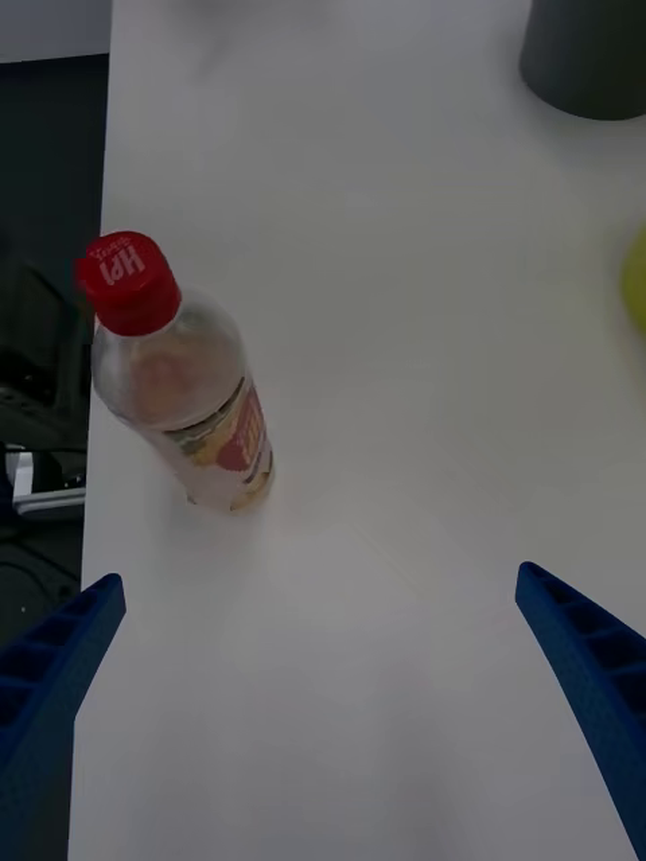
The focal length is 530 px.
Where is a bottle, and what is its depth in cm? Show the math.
Position in the image: (182, 392)
Endpoints: (122, 420), (229, 323)
Size in the image = √((229 - 122)² + (420 - 323)²) = 144 px
True size ≈ 6.1 cm
Depth = focal length × true size / size in the image = 530 × 6.1 / 144 = 22.5 cm
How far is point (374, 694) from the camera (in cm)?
30.6
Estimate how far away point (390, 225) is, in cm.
45.4
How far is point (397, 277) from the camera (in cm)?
43.1
